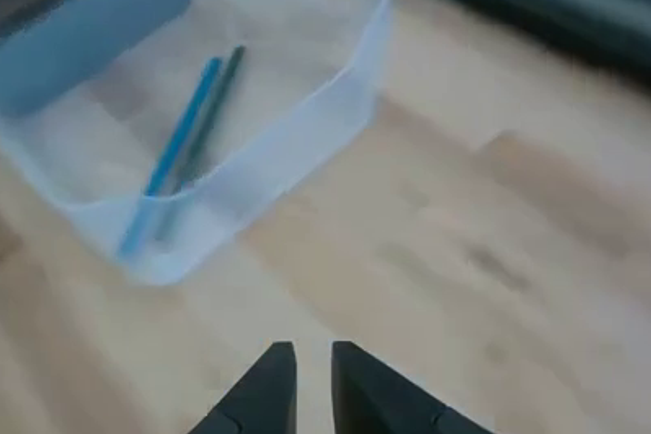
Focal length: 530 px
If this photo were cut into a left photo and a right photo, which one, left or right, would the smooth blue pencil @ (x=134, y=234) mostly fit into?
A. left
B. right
A. left
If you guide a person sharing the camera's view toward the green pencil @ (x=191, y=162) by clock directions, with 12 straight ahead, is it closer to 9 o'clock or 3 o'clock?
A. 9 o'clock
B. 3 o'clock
A. 9 o'clock
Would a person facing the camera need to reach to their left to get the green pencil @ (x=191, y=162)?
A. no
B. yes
A. no
